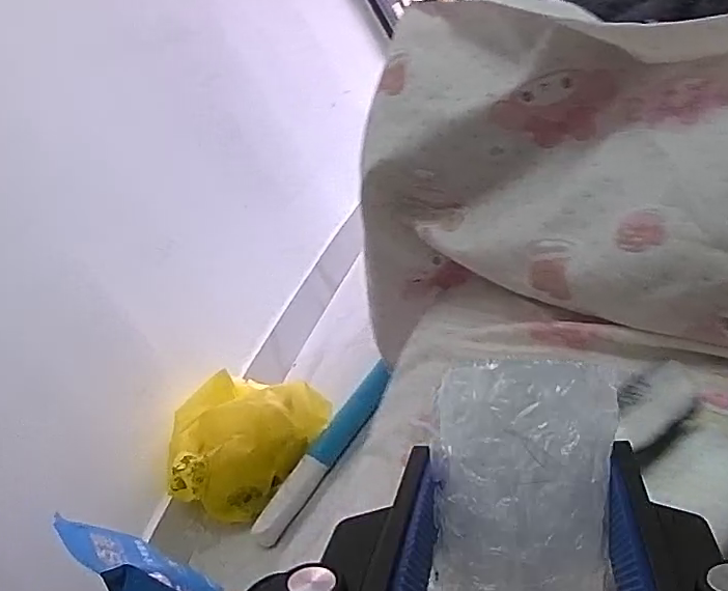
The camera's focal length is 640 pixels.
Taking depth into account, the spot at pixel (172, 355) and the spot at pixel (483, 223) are 4ft apart.
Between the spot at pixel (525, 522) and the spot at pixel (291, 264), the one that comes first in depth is the spot at pixel (525, 522).
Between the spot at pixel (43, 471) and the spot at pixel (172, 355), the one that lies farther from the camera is the spot at pixel (172, 355).
